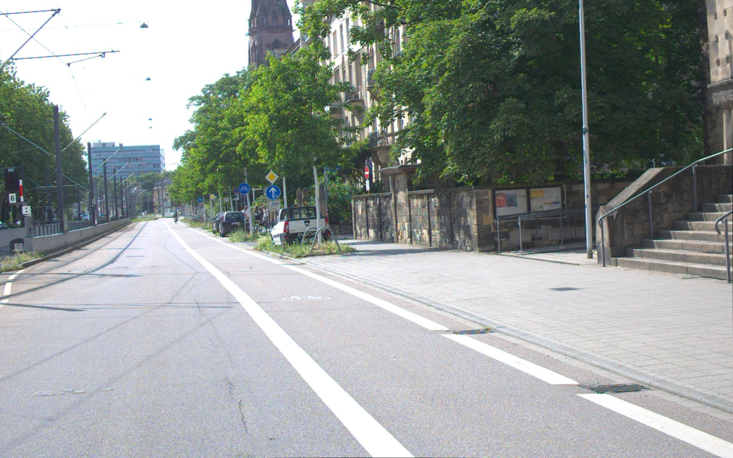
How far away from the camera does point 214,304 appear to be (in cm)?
2058

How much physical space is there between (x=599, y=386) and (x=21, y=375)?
213 inches

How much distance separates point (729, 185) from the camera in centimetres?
2546

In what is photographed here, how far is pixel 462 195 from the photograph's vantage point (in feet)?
121

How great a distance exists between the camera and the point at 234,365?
1287 cm

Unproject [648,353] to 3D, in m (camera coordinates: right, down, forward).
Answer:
(2.78, 1.26, 12.80)

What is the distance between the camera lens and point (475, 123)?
3364 centimetres

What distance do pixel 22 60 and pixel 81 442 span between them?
95.1 feet

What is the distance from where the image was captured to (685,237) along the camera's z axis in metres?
24.6

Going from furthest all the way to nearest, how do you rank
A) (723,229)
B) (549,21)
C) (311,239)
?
(311,239)
(549,21)
(723,229)

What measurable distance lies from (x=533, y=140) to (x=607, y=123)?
8.19 ft

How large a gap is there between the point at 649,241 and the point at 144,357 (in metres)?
14.0

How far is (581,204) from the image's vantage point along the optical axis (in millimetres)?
34317

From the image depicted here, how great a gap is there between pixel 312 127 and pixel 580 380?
29.7 meters

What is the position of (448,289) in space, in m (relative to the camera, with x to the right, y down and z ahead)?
(1.44, 1.10, 22.16)

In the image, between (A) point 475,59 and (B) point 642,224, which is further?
(A) point 475,59

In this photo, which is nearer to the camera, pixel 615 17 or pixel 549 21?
pixel 549 21

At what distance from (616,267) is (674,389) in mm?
14587

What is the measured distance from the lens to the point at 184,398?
35.3ft

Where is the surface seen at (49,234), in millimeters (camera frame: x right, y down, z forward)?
(-11864, 393, 49365)

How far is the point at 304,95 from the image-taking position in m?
39.9

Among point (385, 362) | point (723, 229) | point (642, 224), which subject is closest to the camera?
point (385, 362)

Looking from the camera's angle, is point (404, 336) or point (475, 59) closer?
point (404, 336)
